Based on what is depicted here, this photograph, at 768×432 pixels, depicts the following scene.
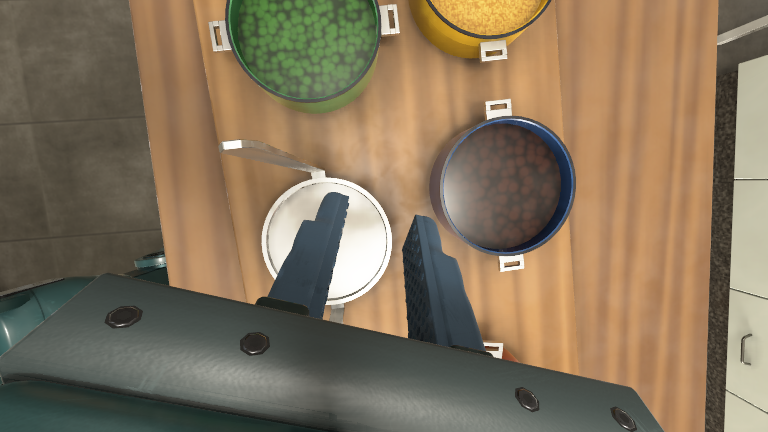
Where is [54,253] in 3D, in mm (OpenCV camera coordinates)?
(-1149, 131, 1154)

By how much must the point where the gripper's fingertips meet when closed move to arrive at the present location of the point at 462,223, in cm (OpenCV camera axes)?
(7.9, 0.4, 16.8)

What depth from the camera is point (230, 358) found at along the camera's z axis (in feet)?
0.171

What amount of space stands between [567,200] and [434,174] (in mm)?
127

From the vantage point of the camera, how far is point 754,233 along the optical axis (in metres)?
1.132

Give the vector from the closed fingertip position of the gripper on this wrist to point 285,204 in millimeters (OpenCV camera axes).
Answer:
(-97, -15, 184)

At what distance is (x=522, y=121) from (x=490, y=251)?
4.79 inches

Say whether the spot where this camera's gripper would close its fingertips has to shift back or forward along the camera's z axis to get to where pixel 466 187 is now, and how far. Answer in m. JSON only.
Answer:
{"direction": "forward", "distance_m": 0.164}

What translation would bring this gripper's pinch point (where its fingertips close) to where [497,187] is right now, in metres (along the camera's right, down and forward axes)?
(0.112, -0.031, 0.166)

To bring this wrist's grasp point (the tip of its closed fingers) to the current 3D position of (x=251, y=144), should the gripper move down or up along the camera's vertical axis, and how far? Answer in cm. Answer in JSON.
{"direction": "up", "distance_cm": 2.8}

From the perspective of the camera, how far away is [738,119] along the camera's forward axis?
1.153 metres

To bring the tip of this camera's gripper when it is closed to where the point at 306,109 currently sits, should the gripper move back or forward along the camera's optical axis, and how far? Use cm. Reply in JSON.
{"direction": "forward", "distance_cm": 15.9}

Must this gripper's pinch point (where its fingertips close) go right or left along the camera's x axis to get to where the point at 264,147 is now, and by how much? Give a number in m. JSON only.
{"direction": "left", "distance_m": 0.041}

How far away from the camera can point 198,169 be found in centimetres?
34.1

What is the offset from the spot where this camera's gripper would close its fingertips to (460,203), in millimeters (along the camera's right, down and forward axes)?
(77, -15, 165)

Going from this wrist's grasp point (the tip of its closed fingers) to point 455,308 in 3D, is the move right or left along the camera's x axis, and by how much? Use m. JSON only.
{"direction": "right", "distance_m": 0.025}

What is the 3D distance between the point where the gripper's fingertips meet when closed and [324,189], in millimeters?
197

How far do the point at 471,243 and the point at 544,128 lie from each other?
123 mm

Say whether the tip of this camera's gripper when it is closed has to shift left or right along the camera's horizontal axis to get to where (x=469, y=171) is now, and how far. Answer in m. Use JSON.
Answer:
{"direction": "right", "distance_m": 0.085}

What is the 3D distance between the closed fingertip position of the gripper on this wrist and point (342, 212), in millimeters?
26
